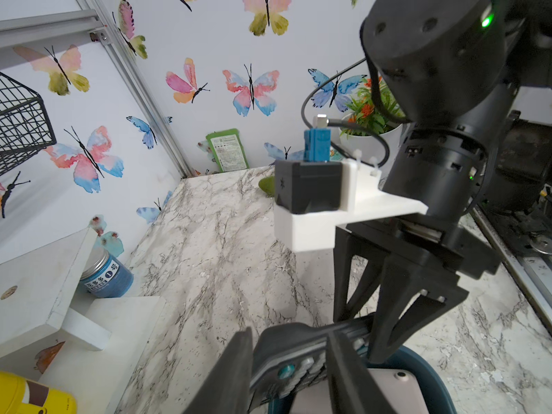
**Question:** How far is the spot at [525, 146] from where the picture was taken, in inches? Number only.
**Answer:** 11.6

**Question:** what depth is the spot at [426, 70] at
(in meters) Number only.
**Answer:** 0.103

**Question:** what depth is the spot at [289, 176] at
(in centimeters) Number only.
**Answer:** 10.8

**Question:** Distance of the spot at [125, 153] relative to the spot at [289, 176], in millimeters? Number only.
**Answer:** 625

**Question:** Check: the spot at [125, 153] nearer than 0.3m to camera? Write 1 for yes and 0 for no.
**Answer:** 0

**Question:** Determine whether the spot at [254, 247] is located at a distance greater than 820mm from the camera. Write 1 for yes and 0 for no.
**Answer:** 0

